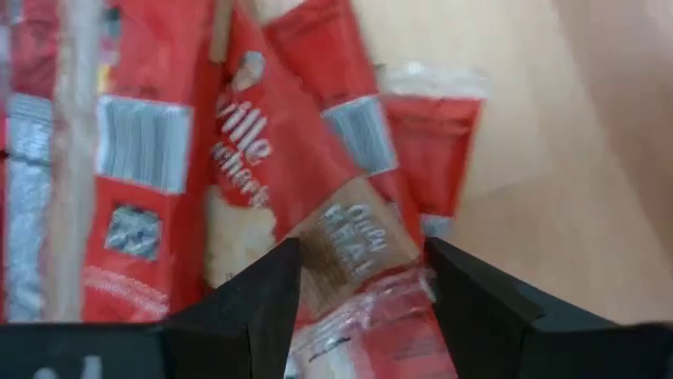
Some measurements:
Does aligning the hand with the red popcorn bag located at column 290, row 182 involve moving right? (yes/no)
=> No
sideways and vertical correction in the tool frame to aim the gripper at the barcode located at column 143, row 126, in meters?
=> To line the gripper up with the barcode located at column 143, row 126 in its own frame, it should move 0.071 m to the left and 0.037 m up.
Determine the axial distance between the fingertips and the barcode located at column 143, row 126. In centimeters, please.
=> Around 1.3 cm forward.
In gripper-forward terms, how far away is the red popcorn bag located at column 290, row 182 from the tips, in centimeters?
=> Approximately 0.5 cm.
